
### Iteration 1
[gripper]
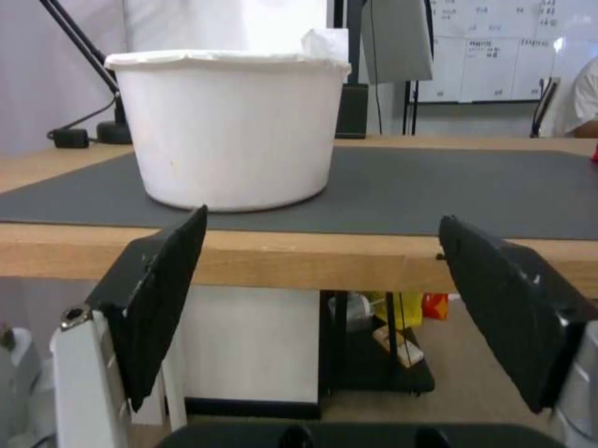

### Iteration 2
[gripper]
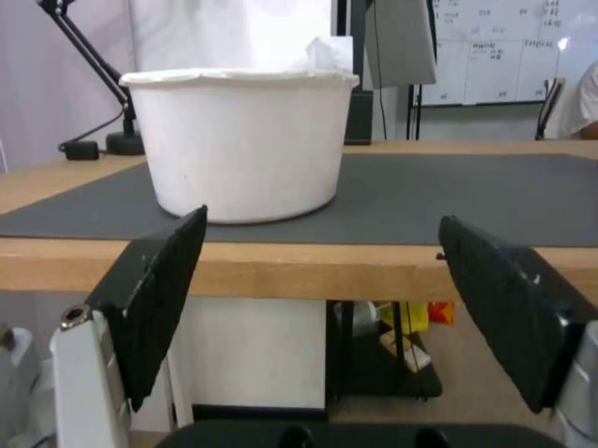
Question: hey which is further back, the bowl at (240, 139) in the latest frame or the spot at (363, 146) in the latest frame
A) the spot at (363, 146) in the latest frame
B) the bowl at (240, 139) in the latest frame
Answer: A) the spot at (363, 146) in the latest frame

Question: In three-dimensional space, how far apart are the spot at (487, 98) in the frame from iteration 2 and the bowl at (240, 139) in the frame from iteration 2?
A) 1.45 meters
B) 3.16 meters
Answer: B) 3.16 meters

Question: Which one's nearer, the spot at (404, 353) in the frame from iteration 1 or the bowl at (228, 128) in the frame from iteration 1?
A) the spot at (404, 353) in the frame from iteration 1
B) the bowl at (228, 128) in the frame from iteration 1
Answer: B) the bowl at (228, 128) in the frame from iteration 1

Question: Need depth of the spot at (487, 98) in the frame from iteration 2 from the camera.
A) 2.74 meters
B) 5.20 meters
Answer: A) 2.74 meters

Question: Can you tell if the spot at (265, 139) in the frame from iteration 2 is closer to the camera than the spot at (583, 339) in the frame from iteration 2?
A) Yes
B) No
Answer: B) No

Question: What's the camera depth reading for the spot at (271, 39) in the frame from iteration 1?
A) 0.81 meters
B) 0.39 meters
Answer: A) 0.81 meters

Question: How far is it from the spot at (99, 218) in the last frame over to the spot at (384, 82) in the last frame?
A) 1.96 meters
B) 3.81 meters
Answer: A) 1.96 meters

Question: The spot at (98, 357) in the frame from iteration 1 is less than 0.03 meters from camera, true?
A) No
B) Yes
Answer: A) No

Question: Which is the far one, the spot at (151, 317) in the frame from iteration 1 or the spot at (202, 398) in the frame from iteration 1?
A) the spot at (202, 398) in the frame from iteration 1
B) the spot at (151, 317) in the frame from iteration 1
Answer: A) the spot at (202, 398) in the frame from iteration 1

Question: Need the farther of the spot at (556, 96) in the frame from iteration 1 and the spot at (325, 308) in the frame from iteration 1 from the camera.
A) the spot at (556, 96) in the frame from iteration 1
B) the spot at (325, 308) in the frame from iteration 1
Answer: A) the spot at (556, 96) in the frame from iteration 1

